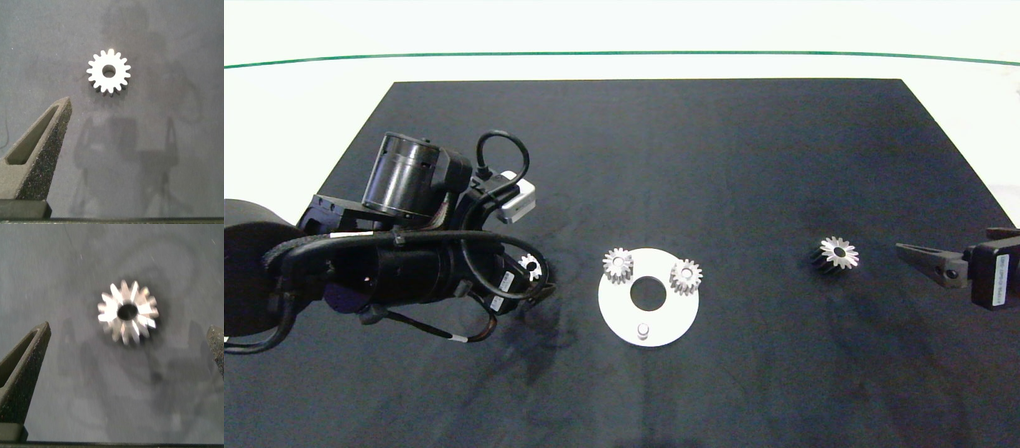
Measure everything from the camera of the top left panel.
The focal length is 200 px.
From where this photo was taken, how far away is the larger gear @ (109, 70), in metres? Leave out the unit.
0.254

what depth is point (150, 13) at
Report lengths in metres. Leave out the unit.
0.266

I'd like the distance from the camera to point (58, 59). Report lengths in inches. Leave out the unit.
10.3

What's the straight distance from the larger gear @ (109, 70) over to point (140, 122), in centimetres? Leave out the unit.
7.7

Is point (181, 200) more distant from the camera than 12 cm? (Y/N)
Y

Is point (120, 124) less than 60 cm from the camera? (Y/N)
Y

